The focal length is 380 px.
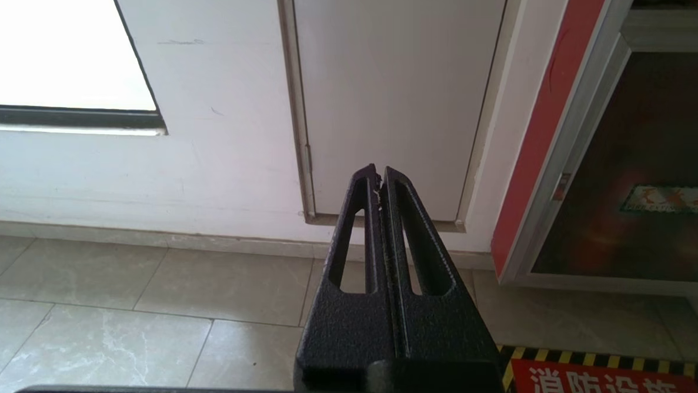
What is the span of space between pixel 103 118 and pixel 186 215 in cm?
42.9

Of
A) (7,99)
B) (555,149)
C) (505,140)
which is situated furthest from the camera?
(7,99)

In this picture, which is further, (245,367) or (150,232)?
(150,232)

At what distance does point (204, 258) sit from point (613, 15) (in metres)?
1.45

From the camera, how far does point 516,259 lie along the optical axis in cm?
112.7

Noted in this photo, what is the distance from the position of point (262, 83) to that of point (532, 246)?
883 millimetres

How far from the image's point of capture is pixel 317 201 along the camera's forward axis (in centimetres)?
136.2

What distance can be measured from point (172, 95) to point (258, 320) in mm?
775

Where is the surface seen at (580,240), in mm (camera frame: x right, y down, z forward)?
(640, 120, 1055)

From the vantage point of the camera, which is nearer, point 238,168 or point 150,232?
point 238,168

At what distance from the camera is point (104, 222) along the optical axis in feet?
4.98

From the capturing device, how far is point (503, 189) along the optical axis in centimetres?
118.8

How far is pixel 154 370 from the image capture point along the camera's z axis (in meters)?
1.19

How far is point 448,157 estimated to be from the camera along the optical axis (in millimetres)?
1181

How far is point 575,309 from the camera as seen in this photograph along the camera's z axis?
1.29m

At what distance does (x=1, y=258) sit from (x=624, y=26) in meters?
2.19

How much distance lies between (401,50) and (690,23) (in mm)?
565

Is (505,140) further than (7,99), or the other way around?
(7,99)

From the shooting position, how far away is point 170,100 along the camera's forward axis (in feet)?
3.62

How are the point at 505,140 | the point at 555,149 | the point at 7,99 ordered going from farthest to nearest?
1. the point at 7,99
2. the point at 505,140
3. the point at 555,149

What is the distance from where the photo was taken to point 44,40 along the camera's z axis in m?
1.10

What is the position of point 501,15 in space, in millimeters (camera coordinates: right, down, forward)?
(362, -432, 902)

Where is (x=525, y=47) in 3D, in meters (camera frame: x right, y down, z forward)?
(0.422, -0.357, 0.911)
